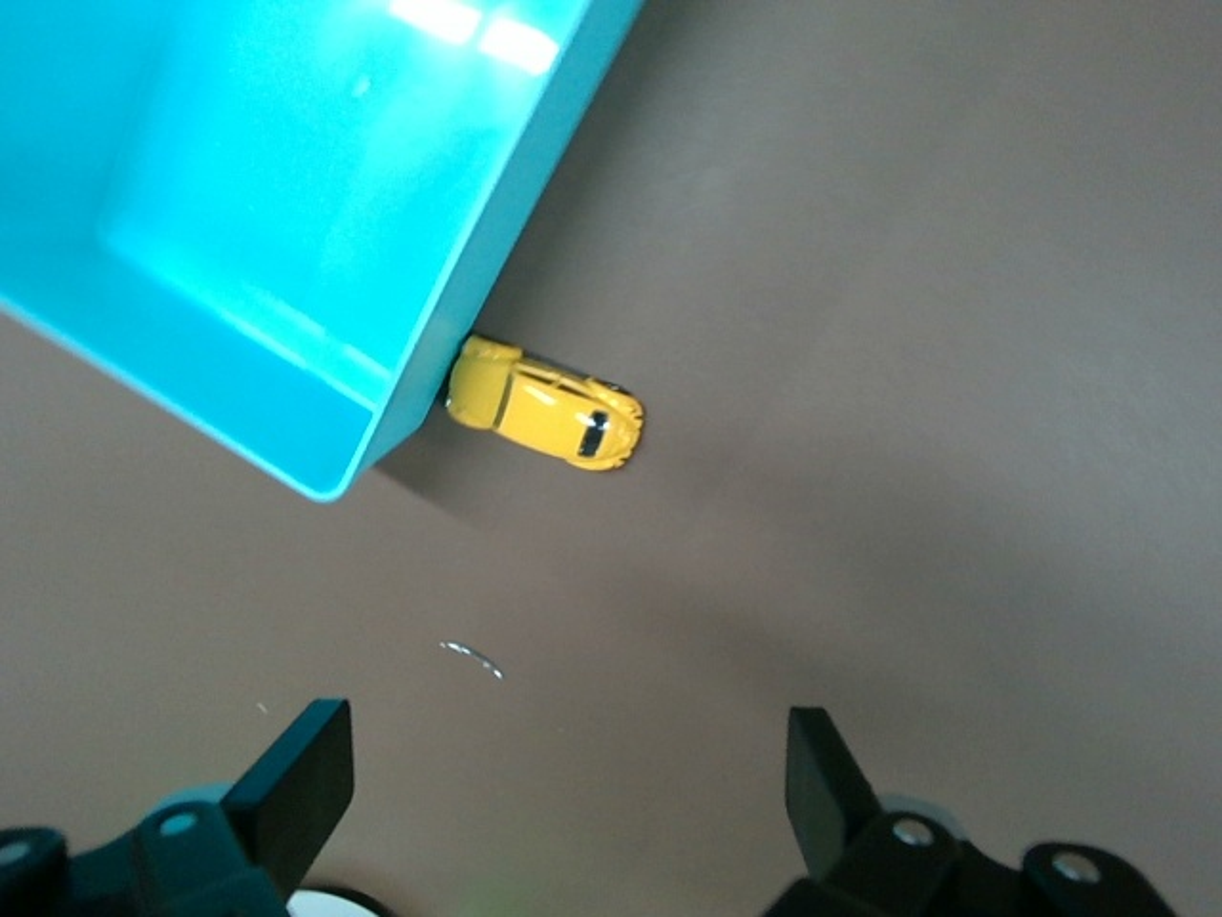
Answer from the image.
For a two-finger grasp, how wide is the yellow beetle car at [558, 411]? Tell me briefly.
4.5 centimetres wide.
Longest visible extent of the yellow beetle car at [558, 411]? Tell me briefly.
It measures roughly 10.8 centimetres.
